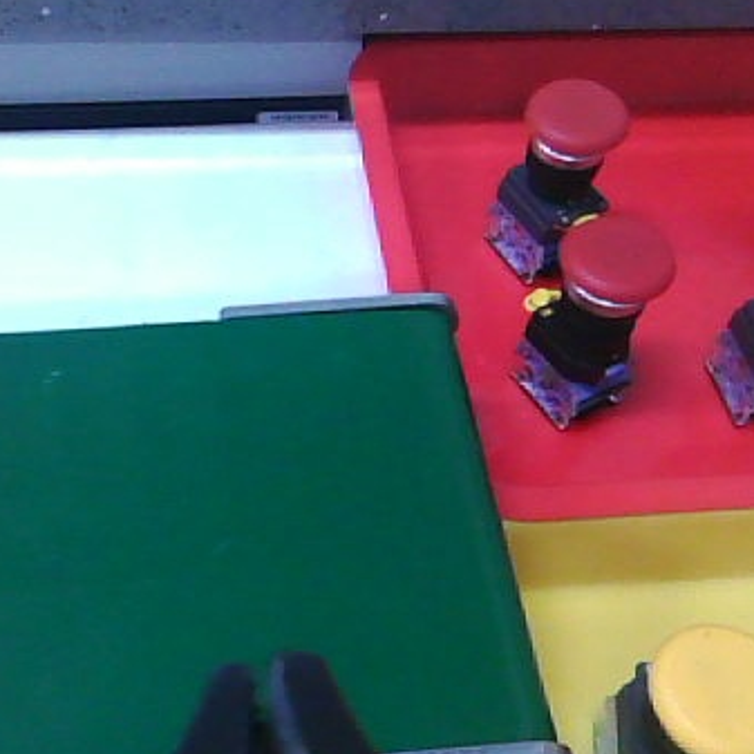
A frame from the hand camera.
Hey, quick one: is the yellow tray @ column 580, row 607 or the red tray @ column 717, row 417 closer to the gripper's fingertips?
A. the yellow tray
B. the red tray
A.
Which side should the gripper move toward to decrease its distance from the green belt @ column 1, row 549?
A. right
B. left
B.
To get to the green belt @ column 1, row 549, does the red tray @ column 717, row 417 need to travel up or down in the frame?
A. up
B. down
B.
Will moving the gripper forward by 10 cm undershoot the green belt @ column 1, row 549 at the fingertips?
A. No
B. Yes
B.
